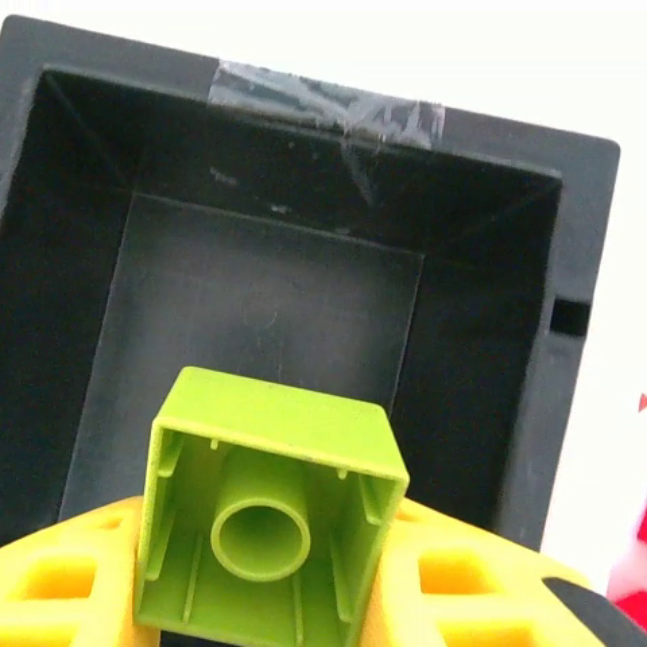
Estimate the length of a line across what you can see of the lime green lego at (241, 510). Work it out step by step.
True size ≈ 3.0 cm
Opposite edges: (146, 491), (382, 540)
Size in pixels = √((382 - 146)² + (540 - 491)²) = 241 px
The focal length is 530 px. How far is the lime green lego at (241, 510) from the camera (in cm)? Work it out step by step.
Depth = focal length · true size / size in pixels = 530 · 3.0 / 241 = 6.6 cm
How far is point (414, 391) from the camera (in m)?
0.154
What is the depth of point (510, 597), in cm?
5.8
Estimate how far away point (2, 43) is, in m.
0.099
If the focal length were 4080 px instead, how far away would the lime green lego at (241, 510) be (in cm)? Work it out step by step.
Depth = focal length · true size / size in pixels = 4080 · 3.0 / 241 = 50.8 cm
